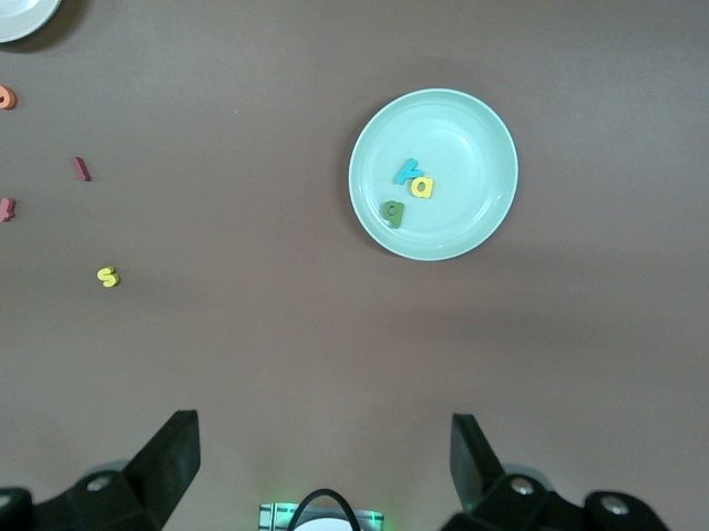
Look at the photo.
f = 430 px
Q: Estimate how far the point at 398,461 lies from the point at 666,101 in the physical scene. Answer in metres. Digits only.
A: 0.597
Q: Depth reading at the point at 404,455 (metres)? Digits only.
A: 0.644
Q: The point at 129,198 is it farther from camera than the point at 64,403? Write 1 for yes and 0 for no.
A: 0
